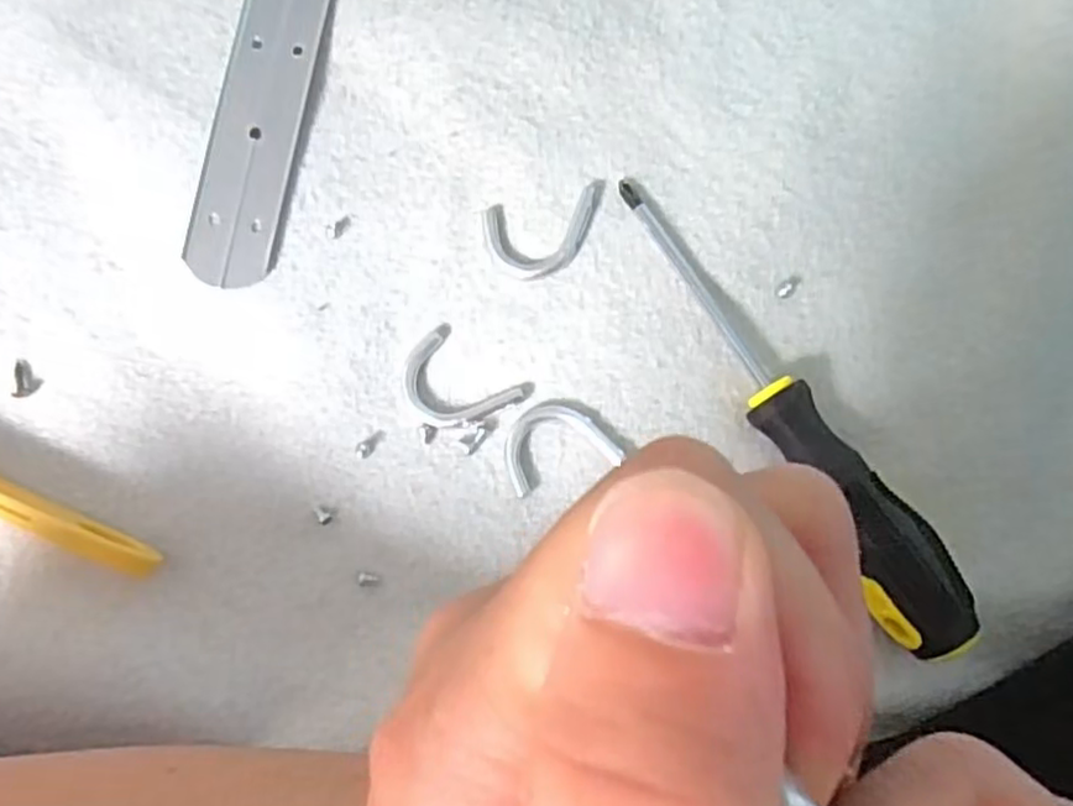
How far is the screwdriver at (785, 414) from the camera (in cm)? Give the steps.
Opposite edges: (634, 180), (937, 660)
True size across the view ≈ 20.3 cm
Size in pixels = sqrt((937 - 634)^2 + (660 - 180)^2) = 568 px
Focal length ≈ 800 px
Distance = focal length * true size / size in pixels = 800 * 20.3 / 568 = 28.6 cm
